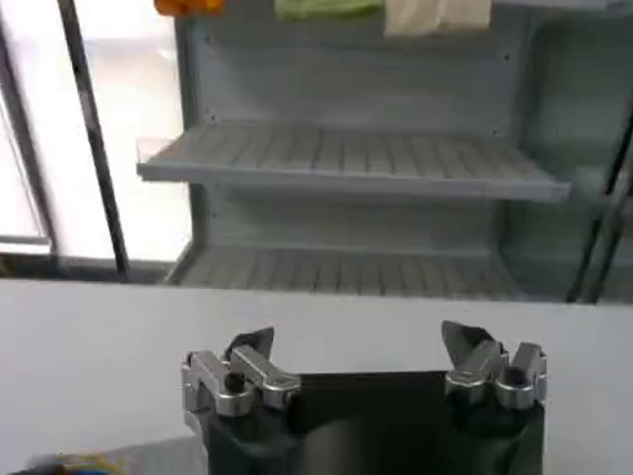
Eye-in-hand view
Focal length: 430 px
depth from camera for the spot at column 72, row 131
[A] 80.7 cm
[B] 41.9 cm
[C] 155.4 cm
C

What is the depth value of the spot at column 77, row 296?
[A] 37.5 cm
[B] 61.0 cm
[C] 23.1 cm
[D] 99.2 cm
A

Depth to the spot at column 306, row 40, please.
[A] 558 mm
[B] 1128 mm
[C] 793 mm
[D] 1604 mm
B

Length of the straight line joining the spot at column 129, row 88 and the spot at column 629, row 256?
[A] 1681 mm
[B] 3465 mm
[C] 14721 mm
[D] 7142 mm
A

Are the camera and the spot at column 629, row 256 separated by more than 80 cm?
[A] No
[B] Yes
B

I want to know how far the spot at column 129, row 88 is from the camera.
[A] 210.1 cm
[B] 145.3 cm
B

